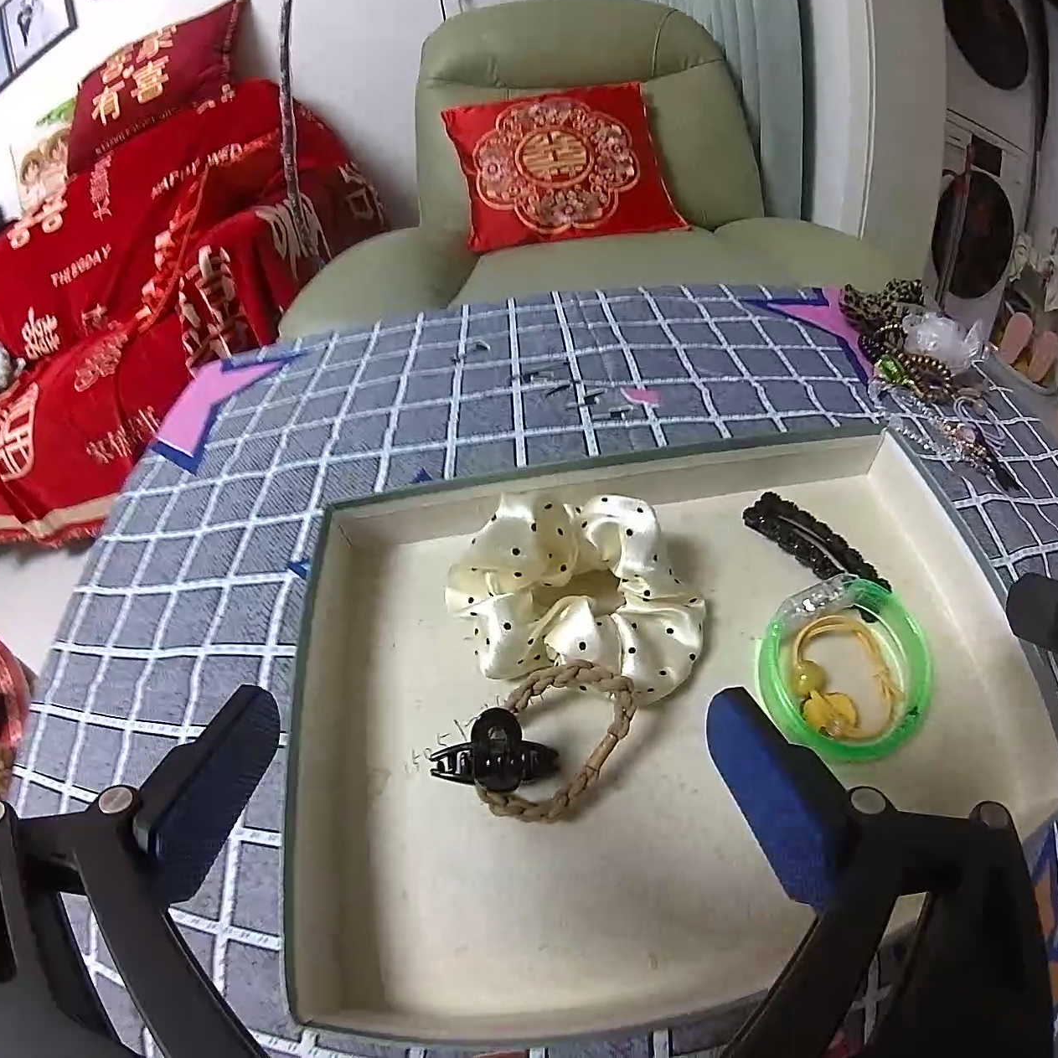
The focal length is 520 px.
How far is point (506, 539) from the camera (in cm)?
17.4
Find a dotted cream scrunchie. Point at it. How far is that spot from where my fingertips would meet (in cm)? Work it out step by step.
Where the fingertips would meet: pixel (491, 676), depth: about 13.1 cm
Dotted cream scrunchie: pixel (535, 545), depth: about 17.5 cm
Ahead = object depth - fingertip depth = 17.5 - 13.1 = 4.4 cm
Right of the fingertips: about 1.5 cm
Down from the fingertips: about -3.4 cm
Straight-line distance = sqrt(ahead^2 + right^2 + down^2) = sqrt(4.4^2 + 1.5^2 + (-3.4)^2) = 5.8 cm
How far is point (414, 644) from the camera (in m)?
0.210
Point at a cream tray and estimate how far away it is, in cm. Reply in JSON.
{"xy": [437, 920], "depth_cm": 13.8}
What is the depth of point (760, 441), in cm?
21.9
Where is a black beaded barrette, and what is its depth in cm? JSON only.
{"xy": [772, 515], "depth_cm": 21.7}
